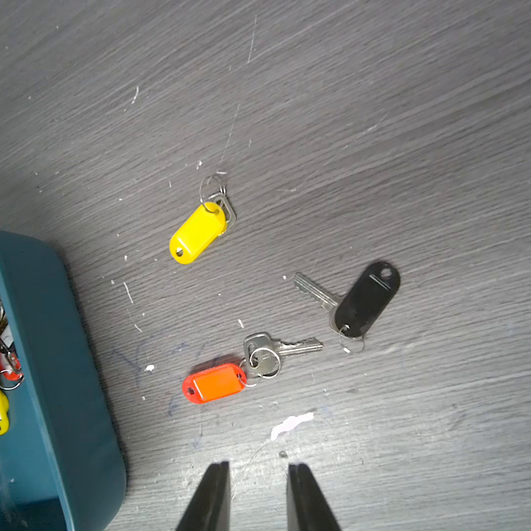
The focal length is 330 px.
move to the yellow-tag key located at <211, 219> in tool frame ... left by 0.041 m, then up by 0.030 m, then forward by 0.158 m
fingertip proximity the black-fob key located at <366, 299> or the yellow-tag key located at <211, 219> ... black-fob key
